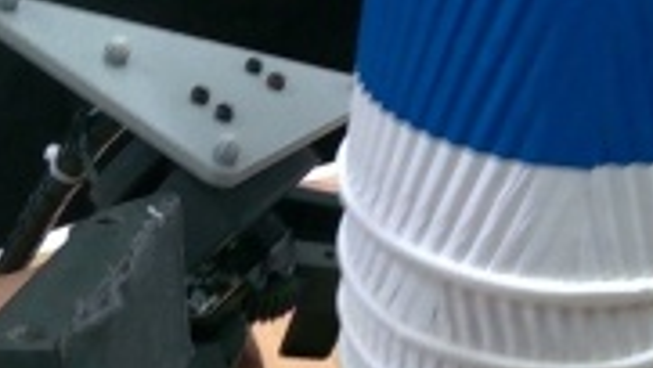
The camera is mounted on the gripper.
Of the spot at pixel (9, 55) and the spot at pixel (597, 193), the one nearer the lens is the spot at pixel (597, 193).
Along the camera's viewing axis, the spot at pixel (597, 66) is 0.108 m out.
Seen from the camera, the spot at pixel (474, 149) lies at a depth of 0.119 m.
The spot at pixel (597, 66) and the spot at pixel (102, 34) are 0.115 m apart.
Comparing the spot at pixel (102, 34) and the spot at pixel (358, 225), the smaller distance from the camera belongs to the spot at pixel (358, 225).
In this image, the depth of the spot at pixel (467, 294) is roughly 0.129 m.
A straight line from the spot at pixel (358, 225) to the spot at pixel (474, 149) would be 0.032 m long.
